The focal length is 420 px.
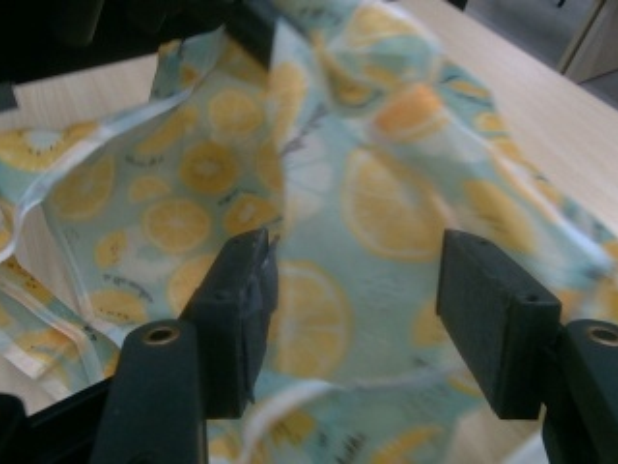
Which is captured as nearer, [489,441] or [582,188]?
[489,441]

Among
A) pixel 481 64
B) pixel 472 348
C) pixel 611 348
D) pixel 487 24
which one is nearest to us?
pixel 611 348

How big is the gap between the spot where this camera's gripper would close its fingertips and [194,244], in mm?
192

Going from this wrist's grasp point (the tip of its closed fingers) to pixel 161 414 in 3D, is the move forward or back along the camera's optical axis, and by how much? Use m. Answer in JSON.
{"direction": "back", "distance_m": 0.062}

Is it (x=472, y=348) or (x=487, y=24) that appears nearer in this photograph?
(x=472, y=348)

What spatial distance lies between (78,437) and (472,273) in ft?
0.246

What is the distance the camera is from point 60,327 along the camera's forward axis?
26.6cm

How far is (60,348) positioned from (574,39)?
1690 mm

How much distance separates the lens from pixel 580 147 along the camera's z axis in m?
0.399

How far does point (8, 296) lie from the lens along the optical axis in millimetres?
271

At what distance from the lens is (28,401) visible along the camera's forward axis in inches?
9.51

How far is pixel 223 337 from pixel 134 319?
0.224 m

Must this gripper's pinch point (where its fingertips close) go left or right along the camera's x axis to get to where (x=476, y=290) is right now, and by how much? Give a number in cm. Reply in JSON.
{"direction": "right", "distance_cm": 2.3}

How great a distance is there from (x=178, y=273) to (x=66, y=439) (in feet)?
0.733

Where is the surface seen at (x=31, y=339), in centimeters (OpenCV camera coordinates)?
(-17.1, 6.6, 26.1)

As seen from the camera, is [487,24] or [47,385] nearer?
[47,385]

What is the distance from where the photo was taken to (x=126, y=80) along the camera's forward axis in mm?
433

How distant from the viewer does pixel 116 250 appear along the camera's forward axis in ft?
0.925

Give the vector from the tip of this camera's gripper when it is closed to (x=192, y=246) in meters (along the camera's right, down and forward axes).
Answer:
(-0.089, 0.003, 0.171)

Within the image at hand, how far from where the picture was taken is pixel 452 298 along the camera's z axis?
0.095 metres

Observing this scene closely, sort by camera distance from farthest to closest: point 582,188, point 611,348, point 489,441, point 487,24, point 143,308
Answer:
point 487,24, point 582,188, point 143,308, point 489,441, point 611,348

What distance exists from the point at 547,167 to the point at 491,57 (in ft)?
0.609

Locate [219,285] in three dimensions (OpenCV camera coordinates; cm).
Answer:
(-1.6, 1.0, 7.6)

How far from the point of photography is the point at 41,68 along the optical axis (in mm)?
585

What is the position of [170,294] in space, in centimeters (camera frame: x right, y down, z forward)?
(-8.9, 4.1, 27.4)

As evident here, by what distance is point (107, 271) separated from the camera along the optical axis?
0.917ft

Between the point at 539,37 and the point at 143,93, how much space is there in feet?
5.892
